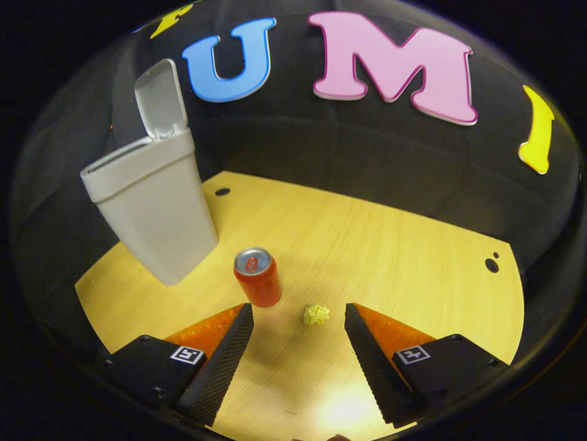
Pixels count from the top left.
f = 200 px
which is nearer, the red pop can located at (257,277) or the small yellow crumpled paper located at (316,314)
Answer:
red pop can
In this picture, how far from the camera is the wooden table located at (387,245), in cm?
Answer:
40.9
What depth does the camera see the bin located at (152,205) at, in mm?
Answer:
256
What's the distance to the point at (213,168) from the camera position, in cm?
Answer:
75.7
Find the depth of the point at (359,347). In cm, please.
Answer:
9.6
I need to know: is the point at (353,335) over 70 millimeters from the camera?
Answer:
Yes.
